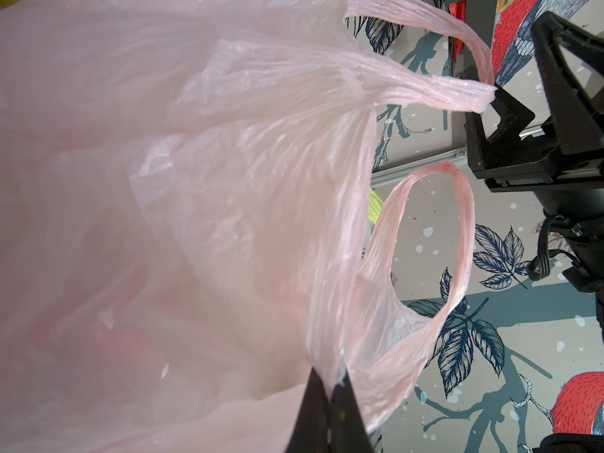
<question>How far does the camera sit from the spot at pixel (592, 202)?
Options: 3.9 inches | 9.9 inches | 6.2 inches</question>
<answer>6.2 inches</answer>
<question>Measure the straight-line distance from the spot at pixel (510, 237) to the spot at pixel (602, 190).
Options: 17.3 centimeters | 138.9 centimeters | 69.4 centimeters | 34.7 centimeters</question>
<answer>69.4 centimeters</answer>
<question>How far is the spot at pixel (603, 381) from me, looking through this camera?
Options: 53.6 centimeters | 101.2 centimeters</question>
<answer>53.6 centimeters</answer>
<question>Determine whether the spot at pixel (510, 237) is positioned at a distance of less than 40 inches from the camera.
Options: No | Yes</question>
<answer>Yes</answer>
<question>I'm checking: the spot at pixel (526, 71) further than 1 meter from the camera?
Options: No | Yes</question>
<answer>No</answer>
